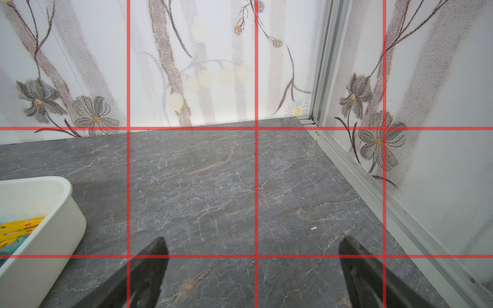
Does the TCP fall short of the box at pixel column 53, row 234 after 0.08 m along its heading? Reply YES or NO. NO
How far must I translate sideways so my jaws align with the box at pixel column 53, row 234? Left by 0.196 m
